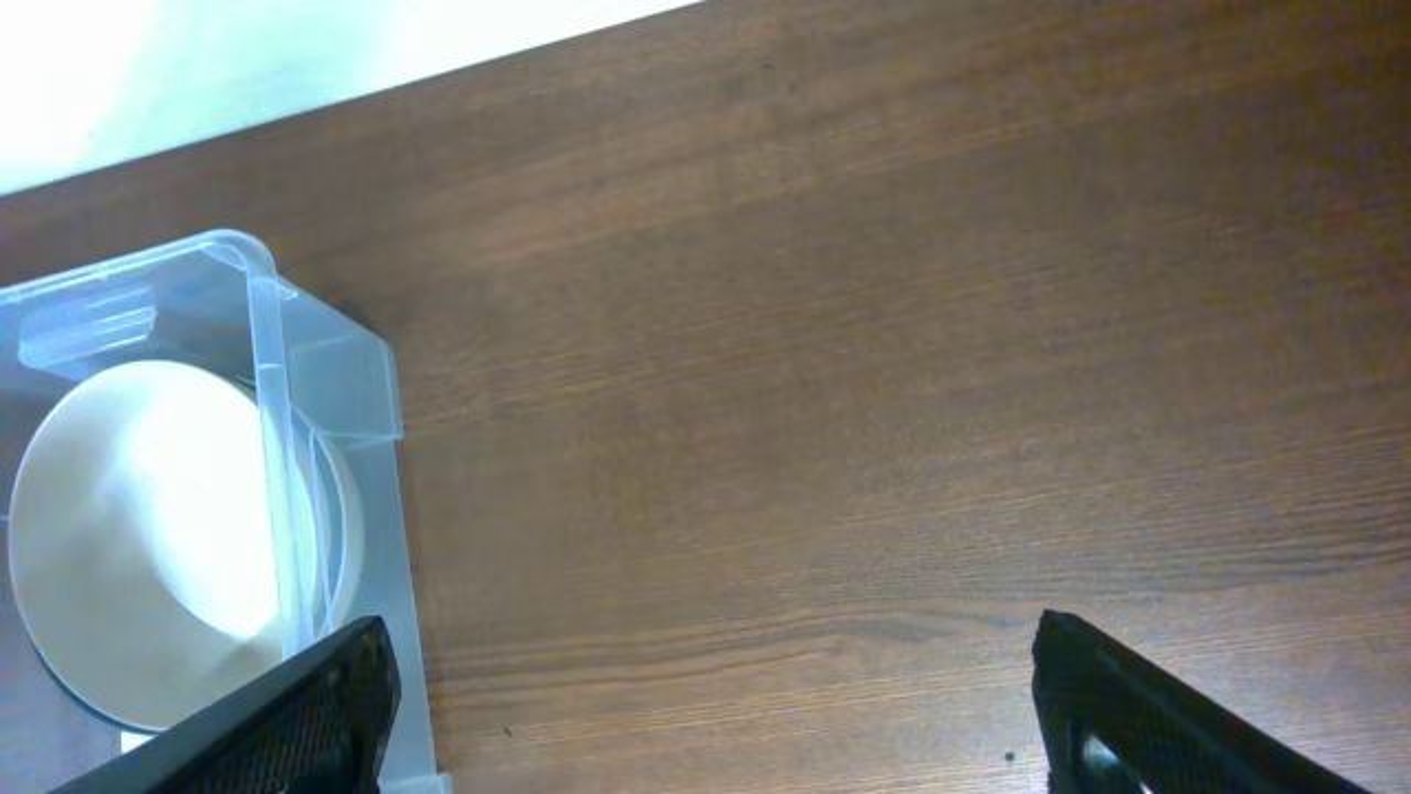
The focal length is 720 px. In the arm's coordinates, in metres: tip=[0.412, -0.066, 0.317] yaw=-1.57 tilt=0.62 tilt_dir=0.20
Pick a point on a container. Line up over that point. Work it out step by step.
Container: pixel (188, 301)
Where the gripper would land: (780, 554)
Gap right in the image ≈ -0.315 m
Gap up in the image ≈ 0.135 m
Image right, in the arm's axes = (cos(yaw), sin(yaw)) = (cos(-1.57), sin(-1.57)) = (0.001, -1.000)
Image up, in the arm's axes = (-sin(yaw), cos(yaw)) = (1.000, 0.001)
Move = gap right · image right + gap up · image up = -0.315 · (0.001, -1.000) + 0.135 · (1.000, 0.001) = (0.135, 0.315) m
New position = tip + move = (0.412, -0.066) + (0.135, 0.315) = (0.547, 0.249) m
Distance to move = √(0.135² + 0.315²) = 0.343 m
Already lined up (within 0.02 m)? 0.343 ≥ 0.02, so no
